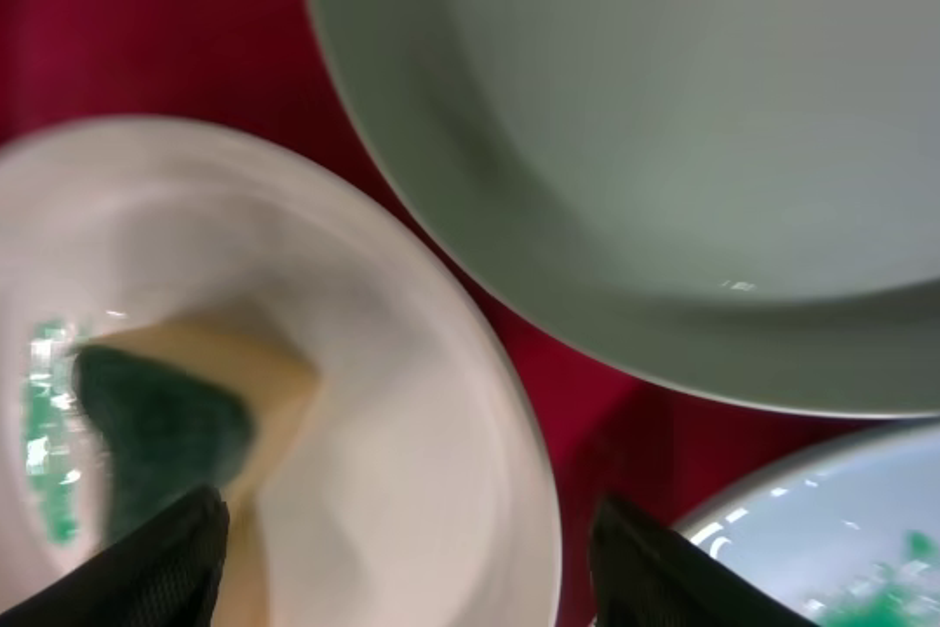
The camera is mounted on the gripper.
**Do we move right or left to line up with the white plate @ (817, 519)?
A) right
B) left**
A) right

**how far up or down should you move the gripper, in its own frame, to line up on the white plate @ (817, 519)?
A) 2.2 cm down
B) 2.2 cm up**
A) 2.2 cm down

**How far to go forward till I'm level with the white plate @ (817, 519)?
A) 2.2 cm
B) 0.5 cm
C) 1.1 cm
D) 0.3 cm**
A) 2.2 cm

